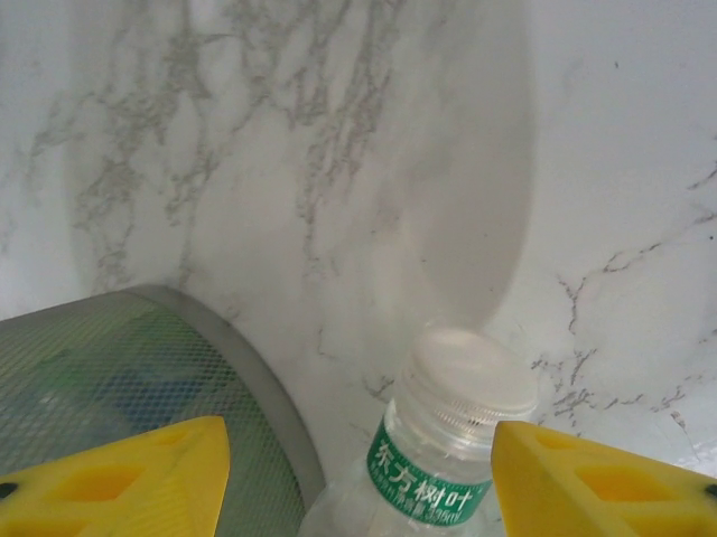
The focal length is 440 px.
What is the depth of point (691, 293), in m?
0.119
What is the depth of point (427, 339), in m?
0.140
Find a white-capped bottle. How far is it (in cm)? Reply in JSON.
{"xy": [421, 481], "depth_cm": 12.6}
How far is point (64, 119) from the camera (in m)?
0.257
